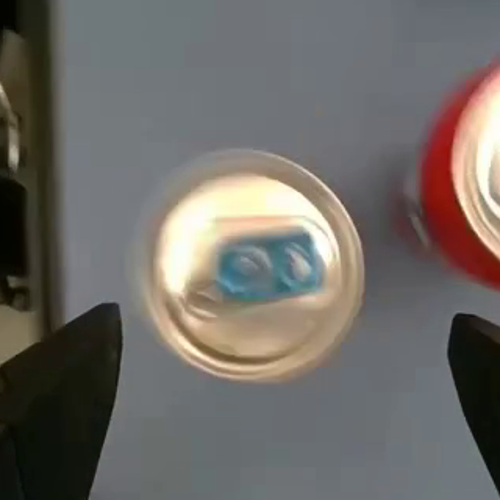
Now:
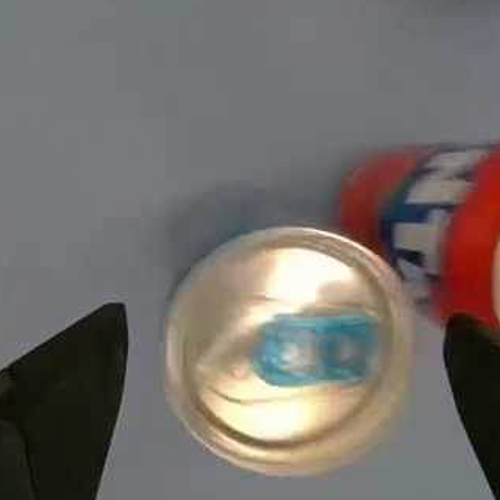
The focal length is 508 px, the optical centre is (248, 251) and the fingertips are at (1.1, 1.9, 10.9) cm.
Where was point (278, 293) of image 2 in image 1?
[232, 213]
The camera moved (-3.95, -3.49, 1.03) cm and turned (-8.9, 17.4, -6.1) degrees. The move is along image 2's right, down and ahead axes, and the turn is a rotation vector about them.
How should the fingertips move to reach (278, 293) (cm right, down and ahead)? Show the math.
In image 1: (232, 213)
Lens distortion: small
Corrected for the turn = (232, 213) rotated by (8.9, -17.4, 6.1) degrees = (78, 117)
Shift in x = 78 - 278 = -200 px
Pixels from centre = 78 - 248 = -170 px
Depth = (focal length * move right - pixels from centre * move ahead) / shift = (508 * (-3.95) - (-170) * 1.03) / (-200) = (-2006.6 - (-175.1)) / (-200) = -1831.5 / (-200) = 9.2 cm
Right of the camera = (x - centre x) * depth / focal length = (278 - 248) * 9.2 / 508 = 0.5 cm
Down from the camera = (y - centre y) * depth / focal length = (293 - 251) * 9.2 / 508 = 0.8 cm
From the fingertips = (right, down, depth) - fingertips = (0.5, 0.8, 9.2) - (1.1, 1.9, 10.9) = (-0.6, -1.1, -1.7) cm
Between the fingers? maybe
